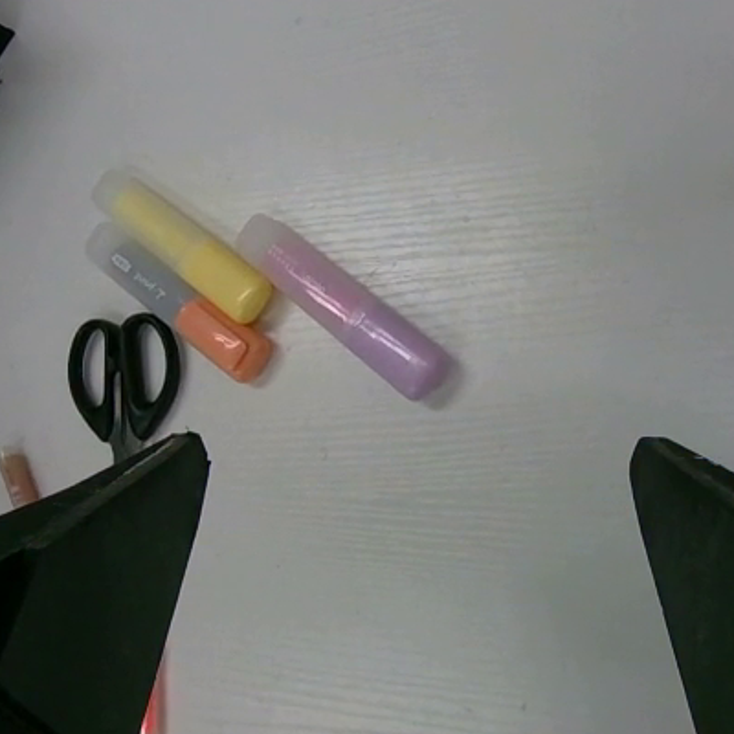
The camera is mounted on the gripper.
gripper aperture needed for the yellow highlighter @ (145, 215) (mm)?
The yellow highlighter @ (145, 215): about 23 mm.

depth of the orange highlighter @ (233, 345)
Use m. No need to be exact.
Looks like 0.32 m.

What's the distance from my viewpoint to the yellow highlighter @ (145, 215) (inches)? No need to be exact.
The depth is 14 in.

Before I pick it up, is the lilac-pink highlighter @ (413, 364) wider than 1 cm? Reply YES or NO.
YES

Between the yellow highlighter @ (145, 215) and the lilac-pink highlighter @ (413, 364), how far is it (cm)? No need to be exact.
16 cm

